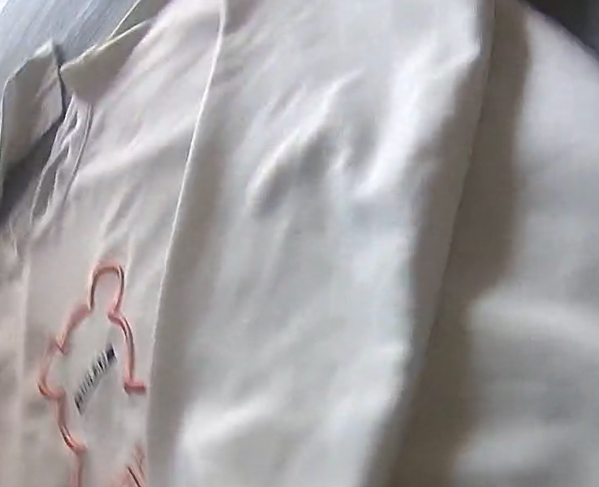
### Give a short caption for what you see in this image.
Close-up of pale fabric with a reddish outline design

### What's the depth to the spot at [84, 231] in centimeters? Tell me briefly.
It's roughly 37.8 cm from the lens.

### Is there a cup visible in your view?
No, there isn't.

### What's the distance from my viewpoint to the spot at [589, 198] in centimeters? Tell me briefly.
It's about 17.1 cm away.

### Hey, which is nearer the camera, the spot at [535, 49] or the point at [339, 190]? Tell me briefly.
The spot at [535, 49] is nearer.

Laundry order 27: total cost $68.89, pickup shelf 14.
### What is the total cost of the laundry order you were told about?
$68.89

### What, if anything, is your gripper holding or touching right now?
No gripper can be made out in the view, so nothing is seen being held or touched.

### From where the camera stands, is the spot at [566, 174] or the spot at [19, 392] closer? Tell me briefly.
The spot at [566, 174], by the look of it.

